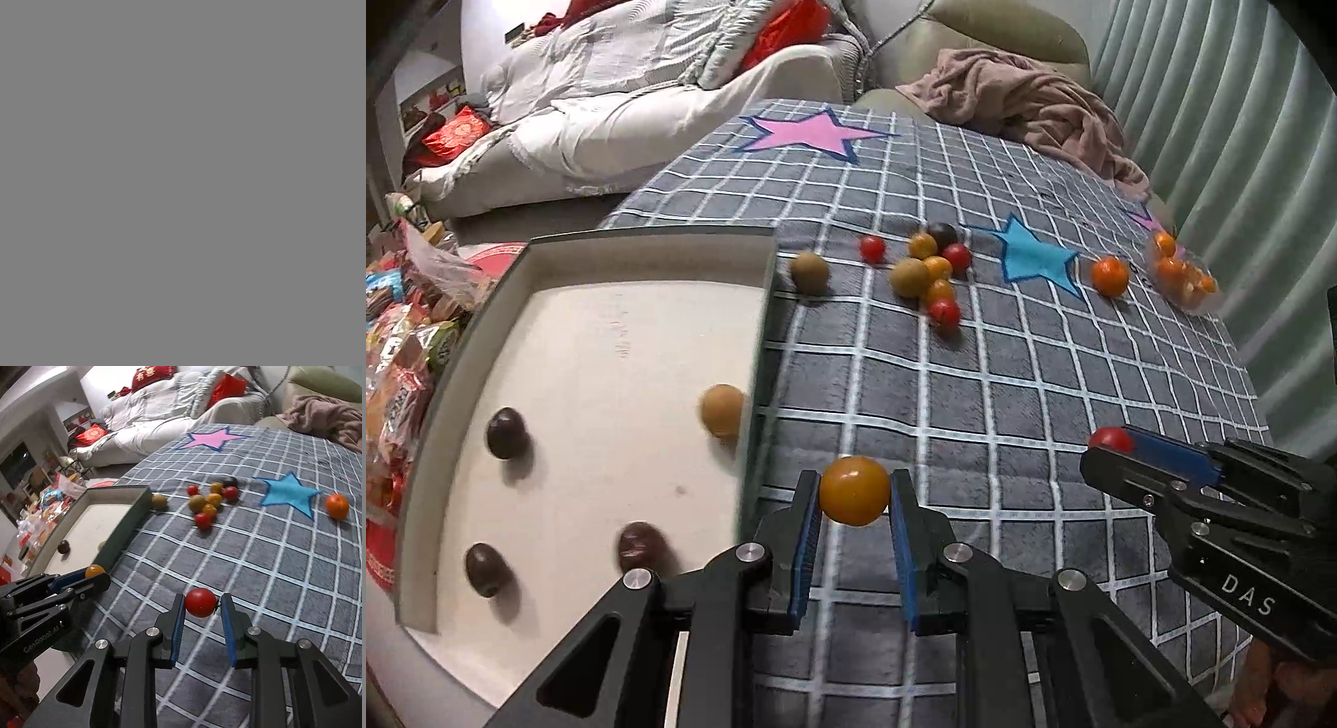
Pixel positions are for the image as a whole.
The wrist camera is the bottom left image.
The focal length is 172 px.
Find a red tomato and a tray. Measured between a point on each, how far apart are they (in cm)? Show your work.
Red tomato: pixel (200, 602), depth ≈ 11.1 cm
Tray: pixel (129, 522), depth ≈ 24.1 cm
Offset in the image plane ≈ 13.7 cm
Depth offset = 24.1 - 11.1 = 13.0 cm
Total distance = √(offset in the image plane² + depth offset²) = √(13.7² + 13.0²) = 18.9 cm
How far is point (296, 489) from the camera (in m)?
0.232
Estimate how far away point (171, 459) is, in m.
0.380
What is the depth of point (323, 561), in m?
0.170
